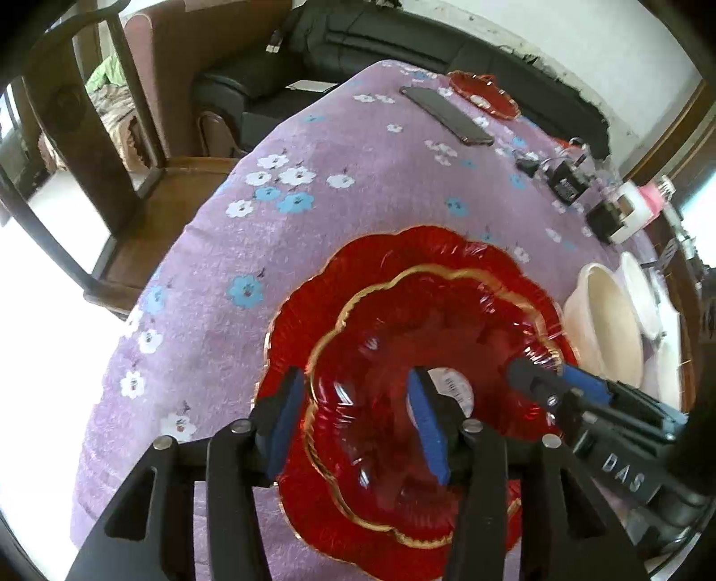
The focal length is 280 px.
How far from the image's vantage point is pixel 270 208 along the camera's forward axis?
0.606 feet

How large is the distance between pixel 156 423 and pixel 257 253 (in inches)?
4.92

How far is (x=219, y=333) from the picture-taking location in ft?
0.476

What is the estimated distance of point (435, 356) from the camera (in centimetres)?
15.7

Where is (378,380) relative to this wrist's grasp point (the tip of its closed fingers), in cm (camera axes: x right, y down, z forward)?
(1.2, 0.8, 1.2)

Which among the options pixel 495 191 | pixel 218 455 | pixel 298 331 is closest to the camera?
pixel 218 455

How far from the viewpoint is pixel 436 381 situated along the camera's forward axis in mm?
151

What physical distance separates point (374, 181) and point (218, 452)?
221 millimetres

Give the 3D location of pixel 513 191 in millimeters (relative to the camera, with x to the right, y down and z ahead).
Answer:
(197, -137, 285)

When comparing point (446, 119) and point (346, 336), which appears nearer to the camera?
point (346, 336)

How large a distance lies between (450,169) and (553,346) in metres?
0.210

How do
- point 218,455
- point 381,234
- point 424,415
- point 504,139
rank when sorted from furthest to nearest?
1. point 504,139
2. point 381,234
3. point 424,415
4. point 218,455

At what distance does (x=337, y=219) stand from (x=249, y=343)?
106 mm

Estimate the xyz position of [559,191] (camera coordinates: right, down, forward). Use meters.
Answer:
(0.316, -0.171, 0.317)

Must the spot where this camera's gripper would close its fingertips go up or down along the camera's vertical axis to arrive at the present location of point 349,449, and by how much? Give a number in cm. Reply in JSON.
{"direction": "down", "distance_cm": 3.7}

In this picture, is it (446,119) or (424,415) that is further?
(446,119)

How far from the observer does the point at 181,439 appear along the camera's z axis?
115mm

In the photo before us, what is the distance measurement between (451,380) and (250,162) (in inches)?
9.00

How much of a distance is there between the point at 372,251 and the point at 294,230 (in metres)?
0.066

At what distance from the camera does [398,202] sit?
8.53 inches

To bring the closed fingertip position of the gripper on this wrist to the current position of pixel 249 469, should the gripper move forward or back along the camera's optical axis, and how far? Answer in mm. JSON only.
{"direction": "back", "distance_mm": 67}

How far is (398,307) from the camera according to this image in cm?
15.2

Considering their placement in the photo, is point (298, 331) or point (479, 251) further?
point (479, 251)

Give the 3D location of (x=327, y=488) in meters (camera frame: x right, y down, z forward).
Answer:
(-0.013, 0.085, 0.103)

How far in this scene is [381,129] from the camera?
261mm

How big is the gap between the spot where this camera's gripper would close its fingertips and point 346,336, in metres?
0.018

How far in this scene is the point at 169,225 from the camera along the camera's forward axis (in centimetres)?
47.2
